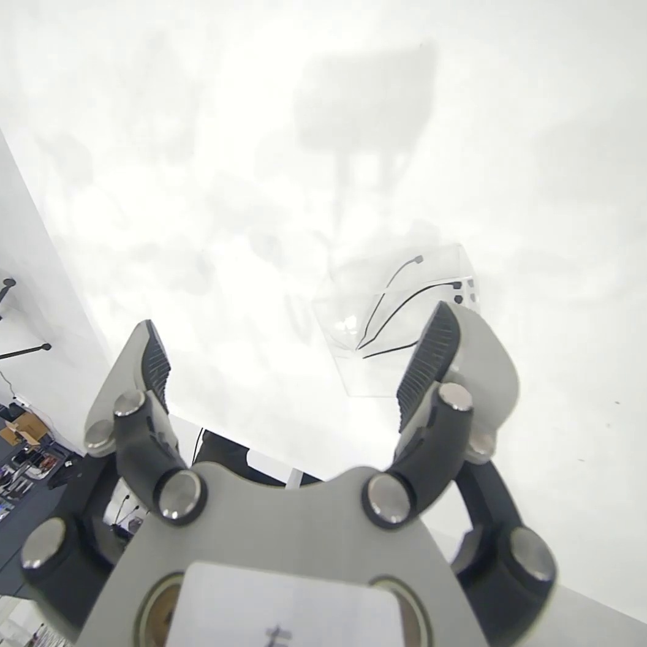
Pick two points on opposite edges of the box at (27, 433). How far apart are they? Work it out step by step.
Physical size ≈ 44.0 cm
Endpoints: (13, 421), (39, 444)
Size in pixels = √((39 − 13)² + (444 − 421)²) = 35 px
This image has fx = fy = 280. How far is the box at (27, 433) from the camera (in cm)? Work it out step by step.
Depth = focal length × physical size ÷ size in pixels = 280 × 44.0 ÷ 35 = 352.0 cm
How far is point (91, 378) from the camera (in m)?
2.232
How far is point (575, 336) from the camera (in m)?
0.171
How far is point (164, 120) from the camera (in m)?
0.190
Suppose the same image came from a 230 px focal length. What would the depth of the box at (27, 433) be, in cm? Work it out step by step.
Depth = focal length × physical size ÷ size in pixels = 230 × 44.0 ÷ 35 = 289.1 cm
